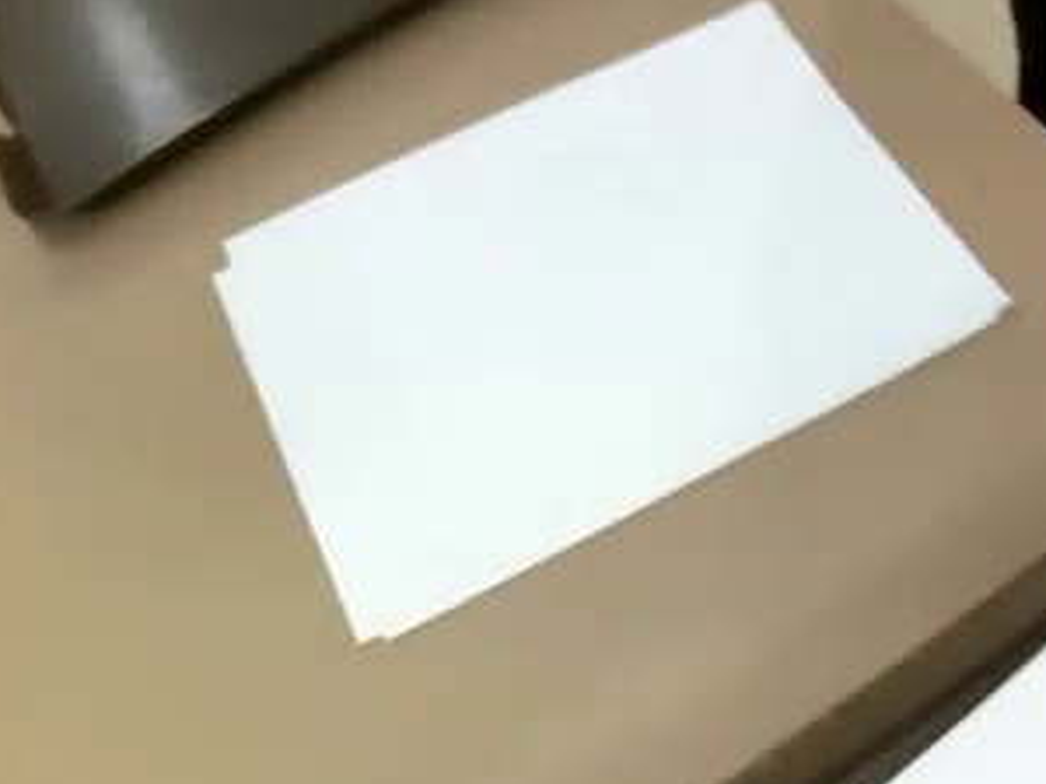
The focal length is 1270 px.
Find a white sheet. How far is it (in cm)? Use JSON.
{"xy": [571, 306], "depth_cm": 54.3}
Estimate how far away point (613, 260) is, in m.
0.547
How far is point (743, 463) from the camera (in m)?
0.498
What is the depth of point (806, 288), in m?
0.520
